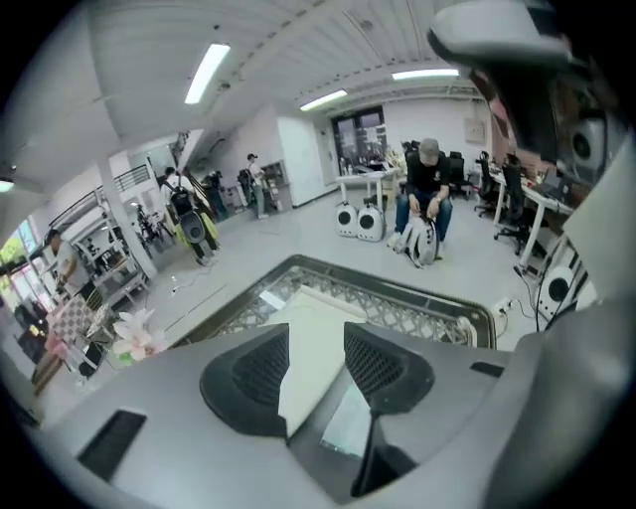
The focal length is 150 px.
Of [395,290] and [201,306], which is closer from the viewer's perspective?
[395,290]

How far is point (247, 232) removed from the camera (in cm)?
305.2

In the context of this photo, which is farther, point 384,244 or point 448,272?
point 384,244

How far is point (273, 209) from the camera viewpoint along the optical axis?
3.996 m

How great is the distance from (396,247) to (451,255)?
0.657 m

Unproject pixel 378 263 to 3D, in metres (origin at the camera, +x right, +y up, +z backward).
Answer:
(0.650, -0.120, -1.507)

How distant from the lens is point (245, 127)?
3.146 meters

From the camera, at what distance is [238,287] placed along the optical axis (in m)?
1.534

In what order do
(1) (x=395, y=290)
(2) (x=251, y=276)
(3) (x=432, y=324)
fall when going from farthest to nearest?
(2) (x=251, y=276) → (1) (x=395, y=290) → (3) (x=432, y=324)

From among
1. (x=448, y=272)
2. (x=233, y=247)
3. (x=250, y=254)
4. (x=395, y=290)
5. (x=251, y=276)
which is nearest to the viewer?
(x=395, y=290)

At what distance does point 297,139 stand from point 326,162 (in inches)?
55.04

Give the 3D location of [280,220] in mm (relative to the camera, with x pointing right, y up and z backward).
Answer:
(-810, 736, -3305)

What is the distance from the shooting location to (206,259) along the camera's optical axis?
85.85 inches

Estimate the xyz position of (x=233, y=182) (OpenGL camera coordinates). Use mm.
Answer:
(-2820, 2378, -4417)

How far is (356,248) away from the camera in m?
1.839

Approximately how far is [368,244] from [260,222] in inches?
103.63

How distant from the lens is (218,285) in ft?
5.292

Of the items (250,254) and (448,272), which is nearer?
(448,272)

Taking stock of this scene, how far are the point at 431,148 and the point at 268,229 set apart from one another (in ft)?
9.356

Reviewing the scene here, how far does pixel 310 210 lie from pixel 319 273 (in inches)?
127.38

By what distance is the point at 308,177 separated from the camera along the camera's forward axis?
3.957 meters

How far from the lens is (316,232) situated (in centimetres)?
242.8

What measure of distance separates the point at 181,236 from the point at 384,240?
10.700ft
